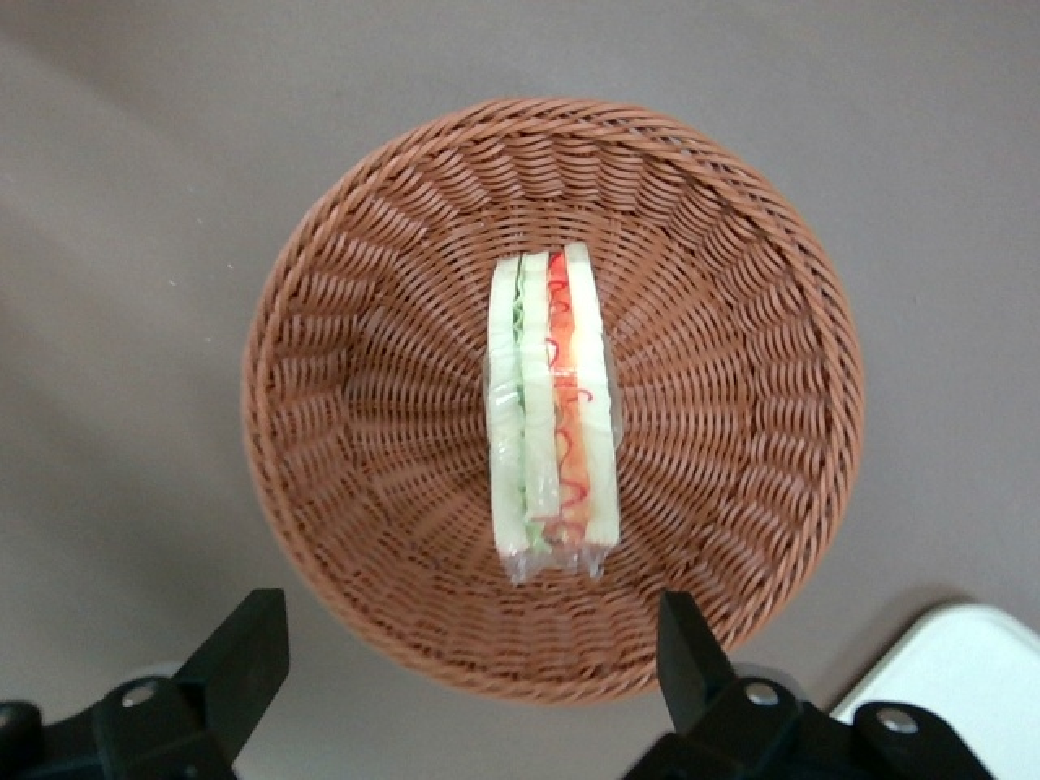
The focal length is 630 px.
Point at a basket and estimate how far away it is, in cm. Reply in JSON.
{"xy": [376, 405], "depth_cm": 34.4}
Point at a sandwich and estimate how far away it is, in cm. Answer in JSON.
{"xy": [553, 416], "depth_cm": 24.0}
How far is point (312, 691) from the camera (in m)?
0.395
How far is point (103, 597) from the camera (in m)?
0.392
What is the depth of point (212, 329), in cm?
35.7
